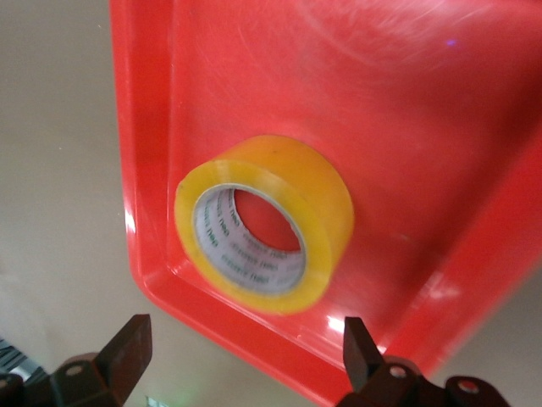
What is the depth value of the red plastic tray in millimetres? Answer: 171 millimetres
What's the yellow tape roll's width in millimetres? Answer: 97 millimetres
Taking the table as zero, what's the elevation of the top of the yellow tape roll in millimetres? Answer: 51 millimetres
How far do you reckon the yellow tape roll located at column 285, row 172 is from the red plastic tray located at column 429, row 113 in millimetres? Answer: 82 millimetres
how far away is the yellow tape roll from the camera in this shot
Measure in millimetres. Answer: 182 millimetres
